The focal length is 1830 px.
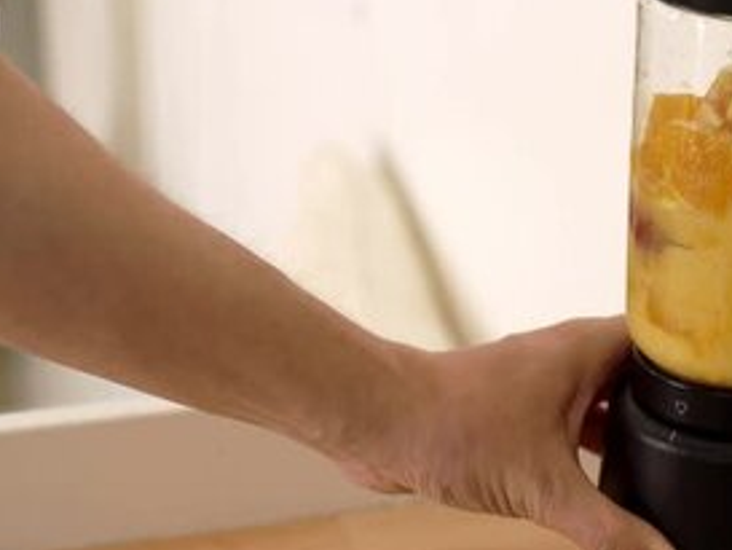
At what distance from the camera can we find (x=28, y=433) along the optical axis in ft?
3.21

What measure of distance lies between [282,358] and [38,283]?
11 centimetres

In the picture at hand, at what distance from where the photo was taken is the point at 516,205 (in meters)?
1.45

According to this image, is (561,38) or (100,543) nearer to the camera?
(100,543)

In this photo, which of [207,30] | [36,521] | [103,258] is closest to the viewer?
[103,258]

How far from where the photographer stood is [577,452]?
84 cm

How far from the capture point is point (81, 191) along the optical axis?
0.72m

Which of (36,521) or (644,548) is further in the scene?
(36,521)

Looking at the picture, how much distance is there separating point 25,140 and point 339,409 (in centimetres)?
18

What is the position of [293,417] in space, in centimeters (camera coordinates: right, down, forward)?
(-3, 6, 79)

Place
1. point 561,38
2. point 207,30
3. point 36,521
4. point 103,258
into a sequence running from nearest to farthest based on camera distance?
1. point 103,258
2. point 36,521
3. point 561,38
4. point 207,30

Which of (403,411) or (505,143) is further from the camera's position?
(505,143)

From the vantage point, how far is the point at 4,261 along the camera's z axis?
2.34ft

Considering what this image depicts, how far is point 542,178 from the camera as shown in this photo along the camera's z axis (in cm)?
139

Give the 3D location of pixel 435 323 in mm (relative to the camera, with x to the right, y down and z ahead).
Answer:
(58, 40, 1513)

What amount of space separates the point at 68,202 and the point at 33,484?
1.01 ft

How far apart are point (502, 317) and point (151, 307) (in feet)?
2.62

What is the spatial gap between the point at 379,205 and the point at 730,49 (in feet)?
2.86

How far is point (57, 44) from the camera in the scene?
3.45 metres

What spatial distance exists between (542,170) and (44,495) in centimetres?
54

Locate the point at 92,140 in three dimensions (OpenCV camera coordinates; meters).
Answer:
(-0.11, -0.05, 0.74)

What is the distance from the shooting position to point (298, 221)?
1703 millimetres

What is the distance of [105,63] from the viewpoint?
3114 millimetres
